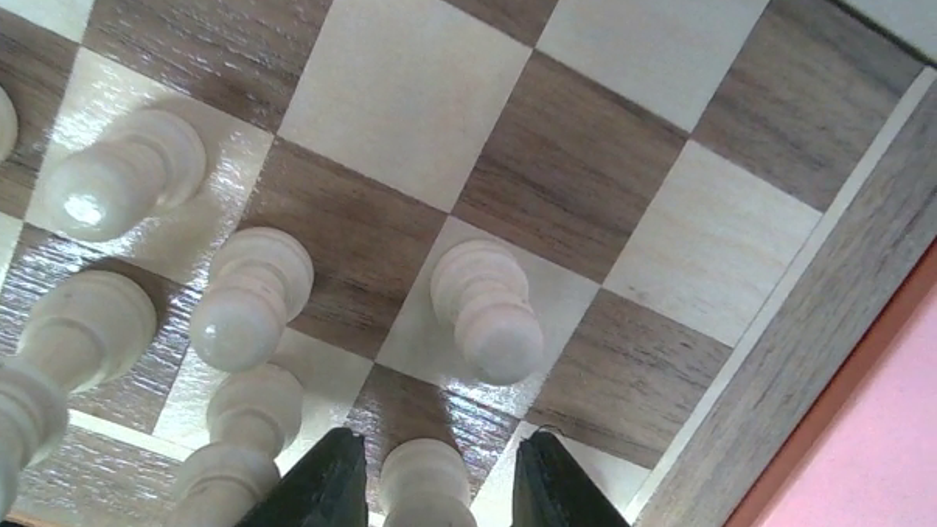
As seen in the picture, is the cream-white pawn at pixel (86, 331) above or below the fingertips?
above
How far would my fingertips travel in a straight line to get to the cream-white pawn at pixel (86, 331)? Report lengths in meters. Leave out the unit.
0.057
